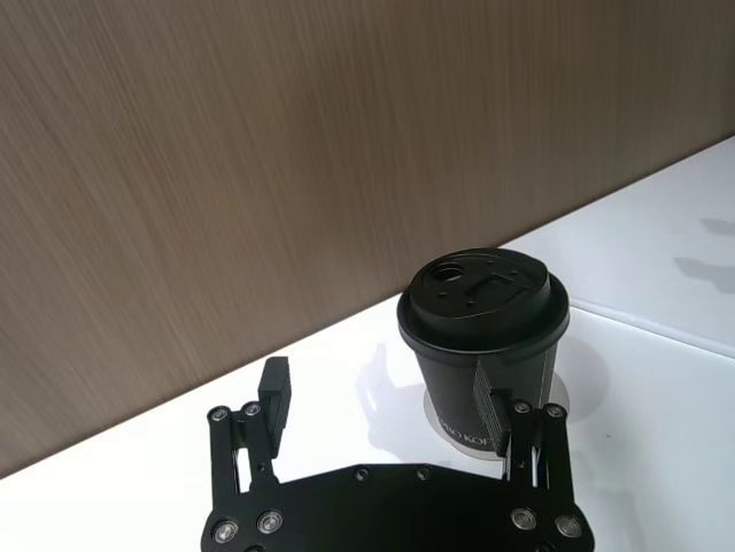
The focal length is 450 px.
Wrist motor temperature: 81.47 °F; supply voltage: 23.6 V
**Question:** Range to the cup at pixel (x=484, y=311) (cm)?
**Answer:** 20.3 cm

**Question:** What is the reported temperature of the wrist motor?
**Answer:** The wrist motor temperature is 81.47 °F.

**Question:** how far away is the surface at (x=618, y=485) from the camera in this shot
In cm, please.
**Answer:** 22.7 cm

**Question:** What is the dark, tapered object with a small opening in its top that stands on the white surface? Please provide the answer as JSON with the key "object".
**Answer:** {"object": "lidded disposable cup"}

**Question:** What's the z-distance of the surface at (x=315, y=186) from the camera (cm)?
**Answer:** 36.4 cm

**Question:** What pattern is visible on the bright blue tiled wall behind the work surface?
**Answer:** The wall is brown with a wood-grain pattern.

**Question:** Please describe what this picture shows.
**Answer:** A black two-fingered gripper is positioned near a black takeaway cup with a lid, which stands on a white surface beside a brown wood-grain panel.

